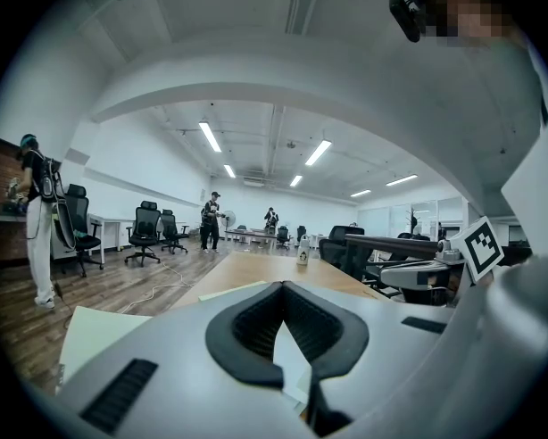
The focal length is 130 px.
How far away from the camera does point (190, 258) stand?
107.36 inches

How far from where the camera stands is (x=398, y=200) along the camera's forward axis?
178.88 inches

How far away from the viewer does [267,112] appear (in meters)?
2.537

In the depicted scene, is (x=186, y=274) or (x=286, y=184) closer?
(x=186, y=274)

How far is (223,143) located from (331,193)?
512.7cm

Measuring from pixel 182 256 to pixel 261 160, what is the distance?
411.9cm

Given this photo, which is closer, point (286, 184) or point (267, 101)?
point (267, 101)

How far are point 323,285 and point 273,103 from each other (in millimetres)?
1501

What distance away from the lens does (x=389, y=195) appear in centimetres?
497.3

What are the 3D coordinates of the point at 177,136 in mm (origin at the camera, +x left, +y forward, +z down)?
(2738, 2971, -2306)

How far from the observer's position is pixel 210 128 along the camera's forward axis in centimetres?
243.4

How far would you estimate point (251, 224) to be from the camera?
5.988 meters

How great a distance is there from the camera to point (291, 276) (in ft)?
2.348

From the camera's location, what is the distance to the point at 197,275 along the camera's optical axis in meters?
2.020

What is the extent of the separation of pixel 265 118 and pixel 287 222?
426.2 centimetres

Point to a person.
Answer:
(36, 219)

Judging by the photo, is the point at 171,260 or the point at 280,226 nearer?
the point at 171,260

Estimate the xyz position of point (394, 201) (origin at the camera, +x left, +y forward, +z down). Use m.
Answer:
(-5.342, 4.712, -0.794)
